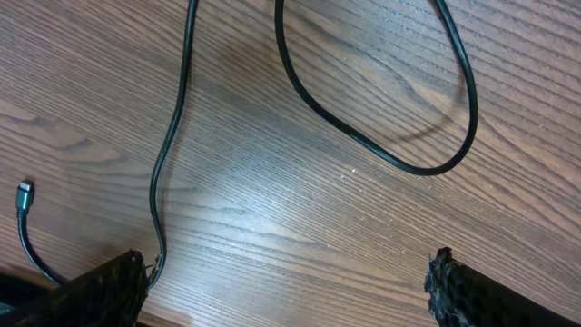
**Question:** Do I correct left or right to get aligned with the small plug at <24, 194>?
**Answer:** left

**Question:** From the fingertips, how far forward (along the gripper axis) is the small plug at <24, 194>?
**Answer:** approx. 15.1 centimetres

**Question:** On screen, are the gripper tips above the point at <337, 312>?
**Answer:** yes

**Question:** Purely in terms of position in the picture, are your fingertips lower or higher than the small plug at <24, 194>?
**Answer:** lower

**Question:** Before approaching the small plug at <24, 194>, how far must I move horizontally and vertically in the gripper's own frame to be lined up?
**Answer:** 24.0 centimetres left, then 6.7 centimetres down

